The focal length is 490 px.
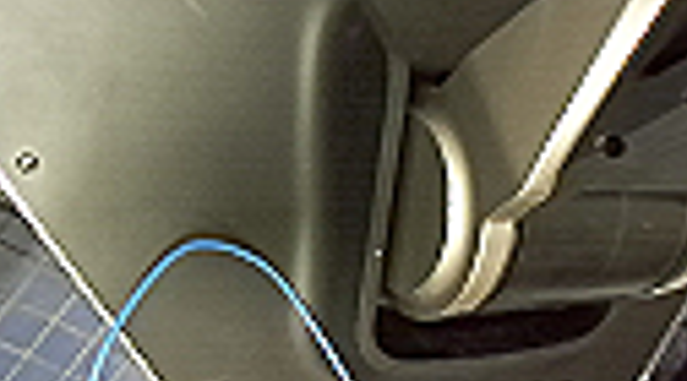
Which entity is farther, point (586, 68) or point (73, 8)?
point (73, 8)

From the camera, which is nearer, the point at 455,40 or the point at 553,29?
the point at 553,29

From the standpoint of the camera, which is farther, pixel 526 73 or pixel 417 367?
pixel 417 367

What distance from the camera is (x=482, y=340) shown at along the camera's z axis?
340 mm

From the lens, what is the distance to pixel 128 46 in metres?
0.238

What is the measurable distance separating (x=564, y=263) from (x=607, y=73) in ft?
0.321

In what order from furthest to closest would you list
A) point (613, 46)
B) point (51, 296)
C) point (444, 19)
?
point (51, 296)
point (444, 19)
point (613, 46)

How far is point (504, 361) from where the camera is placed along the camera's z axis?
333 mm

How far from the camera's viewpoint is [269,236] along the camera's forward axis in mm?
278

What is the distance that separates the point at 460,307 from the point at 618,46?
0.132m

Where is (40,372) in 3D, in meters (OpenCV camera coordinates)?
(-0.363, 0.219, 0.543)

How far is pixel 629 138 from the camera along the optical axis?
203 mm

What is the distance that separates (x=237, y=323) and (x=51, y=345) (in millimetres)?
403

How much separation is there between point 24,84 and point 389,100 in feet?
0.579

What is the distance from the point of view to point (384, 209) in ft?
0.874

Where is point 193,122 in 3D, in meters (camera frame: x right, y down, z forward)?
(-0.080, -0.036, 0.255)

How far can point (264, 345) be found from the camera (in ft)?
0.937

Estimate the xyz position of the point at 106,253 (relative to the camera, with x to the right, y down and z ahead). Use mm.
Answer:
(-123, 32, 242)

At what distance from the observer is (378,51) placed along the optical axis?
0.258 meters

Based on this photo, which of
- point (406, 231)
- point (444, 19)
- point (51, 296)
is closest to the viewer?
point (406, 231)

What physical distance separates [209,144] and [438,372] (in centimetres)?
20.1

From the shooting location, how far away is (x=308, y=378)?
30.1 centimetres

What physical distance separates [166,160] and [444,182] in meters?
0.141
